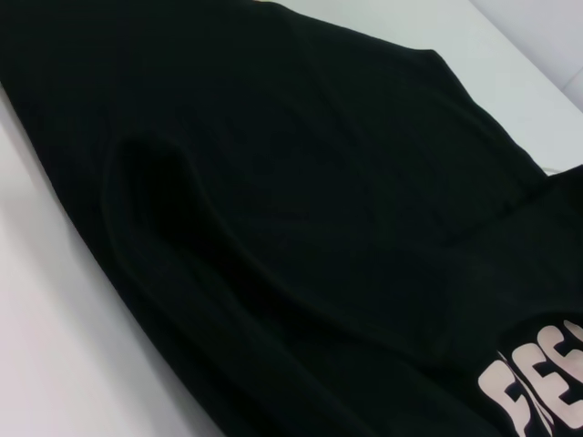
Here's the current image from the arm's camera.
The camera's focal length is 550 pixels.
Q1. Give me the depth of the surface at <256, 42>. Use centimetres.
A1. Around 47.0 cm.

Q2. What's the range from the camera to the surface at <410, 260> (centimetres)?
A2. Around 35.2 cm.

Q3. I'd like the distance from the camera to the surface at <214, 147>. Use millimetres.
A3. Around 340 mm.

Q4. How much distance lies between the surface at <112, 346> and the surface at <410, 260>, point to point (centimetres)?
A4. Around 20.0 cm.

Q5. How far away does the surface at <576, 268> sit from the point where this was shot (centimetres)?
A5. Around 46.3 cm.

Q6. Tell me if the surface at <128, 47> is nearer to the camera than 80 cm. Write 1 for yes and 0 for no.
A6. 1

